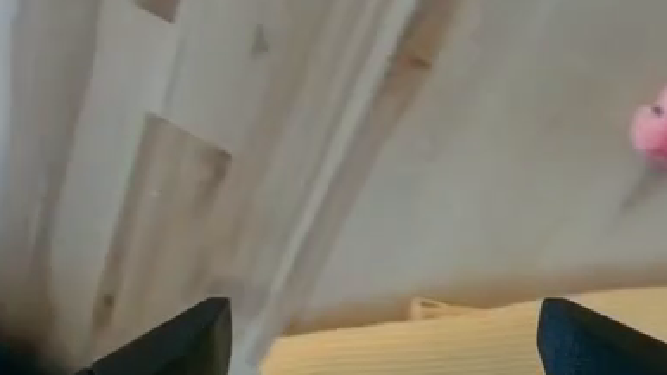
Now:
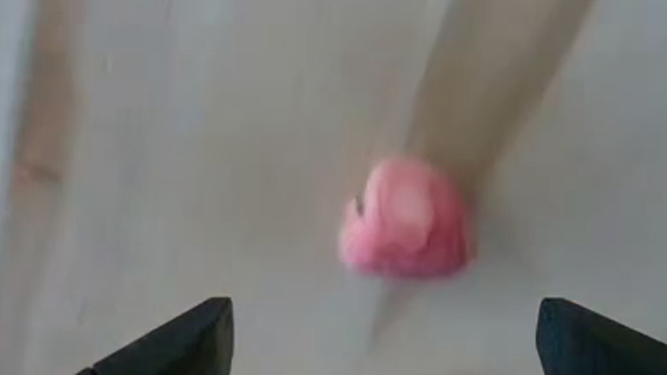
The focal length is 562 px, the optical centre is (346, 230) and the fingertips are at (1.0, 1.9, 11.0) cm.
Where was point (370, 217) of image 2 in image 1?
out of view
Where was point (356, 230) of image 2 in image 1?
[651, 125]
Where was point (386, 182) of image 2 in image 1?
out of view
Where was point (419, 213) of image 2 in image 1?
out of view
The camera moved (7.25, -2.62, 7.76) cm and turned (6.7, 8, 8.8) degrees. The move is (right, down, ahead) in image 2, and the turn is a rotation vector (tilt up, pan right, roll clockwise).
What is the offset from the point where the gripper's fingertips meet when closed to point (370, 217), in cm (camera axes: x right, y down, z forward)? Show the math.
In image 1: out of view, so can't triangulate
Estimated depth ~ 13.7 cm
Right of the camera = (x - centre x) * depth / focal length = (370 - 346) * 13.7 / 562 = 0.6 cm
Down from the camera = (y - centre y) * depth / focal length = (217 - 230) * 13.7 / 562 = -0.3 cm
From the fingertips = (right, down, depth) - fingertips = (0.6, -0.3, 13.7) - (1.0, 1.9, 11.0) = (-0.4, -2.2, 2.7) cm
Between the fingers? no
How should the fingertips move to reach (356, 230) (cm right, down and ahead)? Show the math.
In image 1: (651, 125)
Lens distortion: small
Corrected for the turn = (651, 125) rotated by (-6.7, -8, -8.8) degrees = (539, 160)
Shift in x = 539 - 356 = 183 px
Pixels from centre = 539 - 346 = 193 px
Depth = (focal length * move right - pixels from centre * move ahead) / shift = (562 * 7.25 - 193 * 7.76) / 183 = (4074.5 - 1497.68) / 183 = 2576.82 / 183 = 14.1 cm
Right of the camera = (x - centre x) * depth / focal length = (356 - 346) * 14.1 / 562 = 0.3 cm
Down from the camera = (y - centre y) * depth / focal length = (230 - 230) * 14.1 / 562 = 0.0 cm
From the fingertips = (right, down, depth) - fingertips = (0.3, 0.0, 14.1) - (1.0, 1.9, 11.0) = (-0.7, -1.9, 3.1) cm
Between the fingers? no
